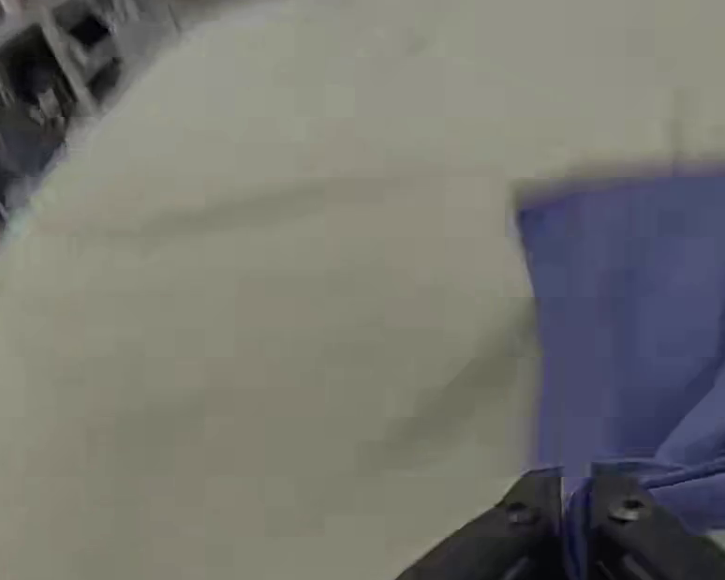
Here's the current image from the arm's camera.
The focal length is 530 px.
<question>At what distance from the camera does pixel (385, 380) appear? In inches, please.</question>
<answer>About 14.3 inches from the camera.</answer>
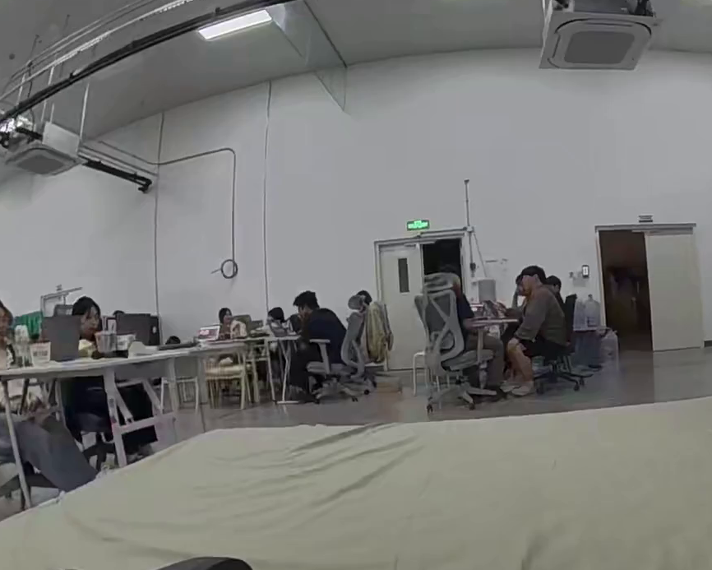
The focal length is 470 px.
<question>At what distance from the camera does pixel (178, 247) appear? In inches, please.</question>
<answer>About 344.9 inches from the camera.</answer>
